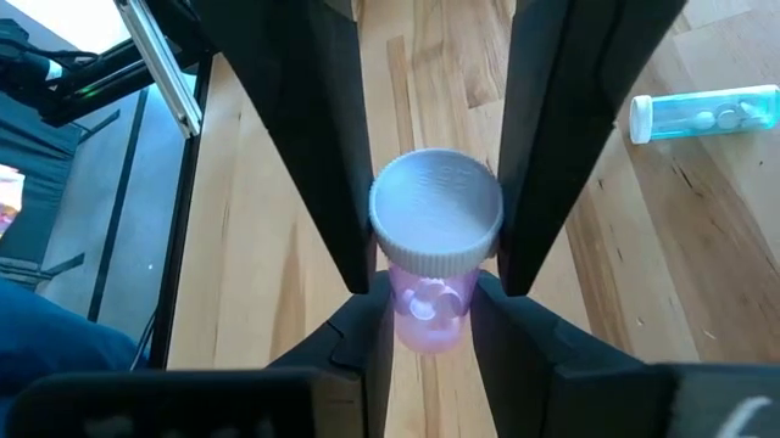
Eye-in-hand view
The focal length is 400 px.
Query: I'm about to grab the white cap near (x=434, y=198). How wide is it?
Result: 2.4 cm
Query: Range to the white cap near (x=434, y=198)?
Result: 7.4 cm
